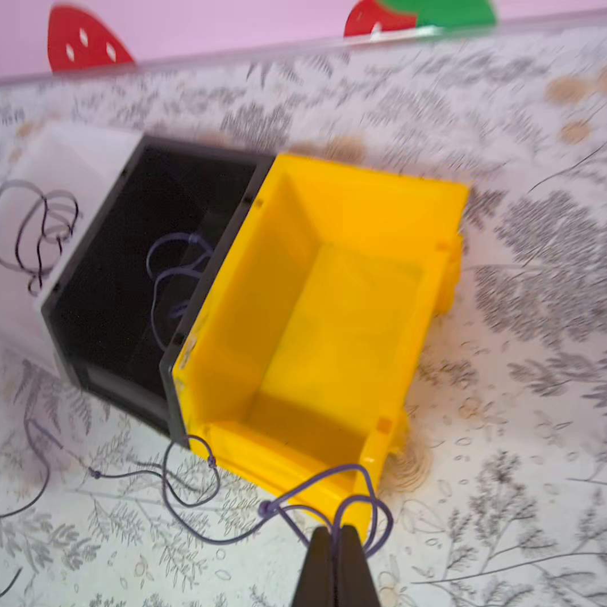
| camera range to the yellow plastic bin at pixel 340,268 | 29 cm |
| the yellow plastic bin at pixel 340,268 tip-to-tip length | 18 cm |
